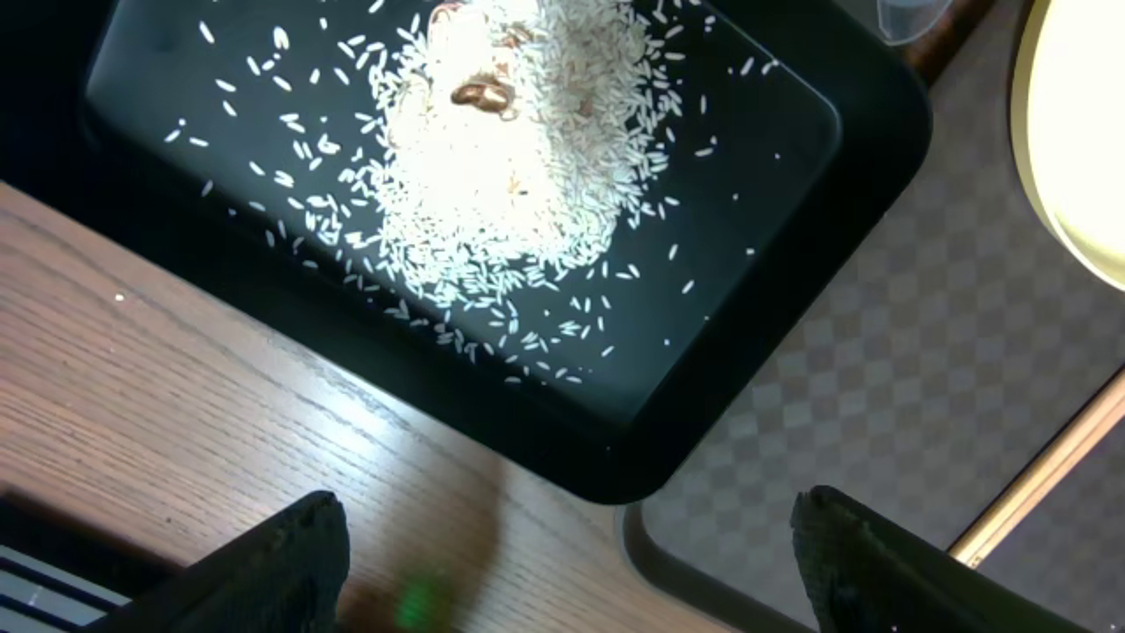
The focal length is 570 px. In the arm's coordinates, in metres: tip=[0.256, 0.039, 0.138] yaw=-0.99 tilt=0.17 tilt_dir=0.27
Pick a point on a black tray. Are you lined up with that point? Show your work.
Black tray: at (818, 125)
Going straight down, the gripper lands at: (546, 297)
Gap right in the image ≈ 0.105 m
Gap up in the image ≈ 0.069 m
Image right, in the arm's axes = (cos(yaw), sin(yaw)) = (cos(-0.99), sin(-0.99)) = (0.549, -0.836)
Image up, in the arm's axes = (-sin(yaw), cos(yaw)) = (0.836, 0.549)
Move = gap right × image right + gap up × image up = 0.105 × (0.549, -0.836) + 0.069 × (0.836, 0.549) = (0.115, -0.050) m
Goal = tip + move = (0.256, 0.039) + (0.115, -0.050) = (0.371, -0.011) m
Length of the move = √(0.115² + (-0.050)²) = 0.125 m
Lined up (within 0.02 m)? 0.125 ≥ 0.02, so no
